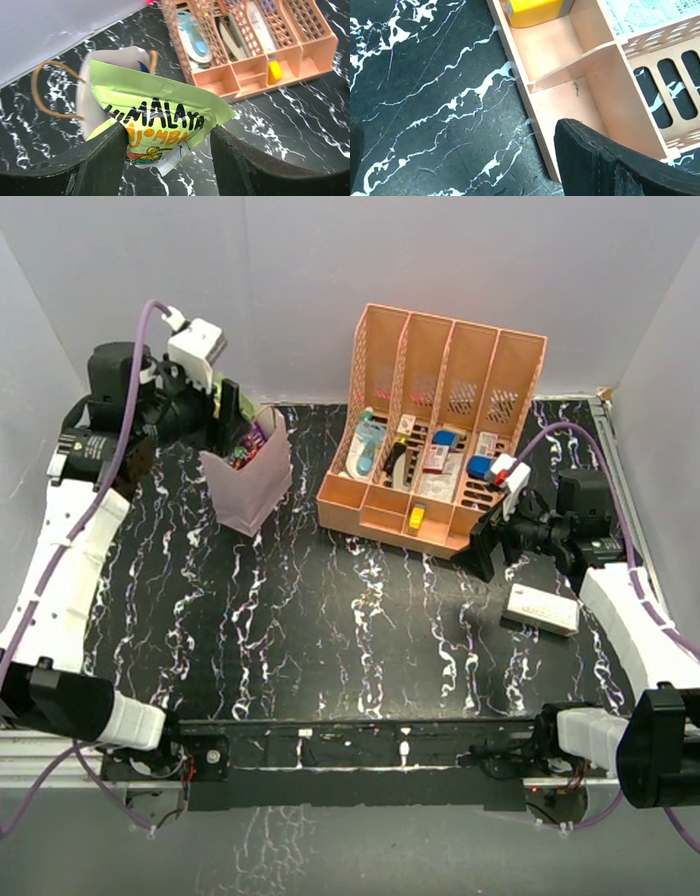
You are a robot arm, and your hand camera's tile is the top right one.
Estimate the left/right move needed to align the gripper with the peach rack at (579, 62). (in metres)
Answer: Right: 0.085 m.
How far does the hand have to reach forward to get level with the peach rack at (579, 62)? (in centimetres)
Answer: 8.7 cm.
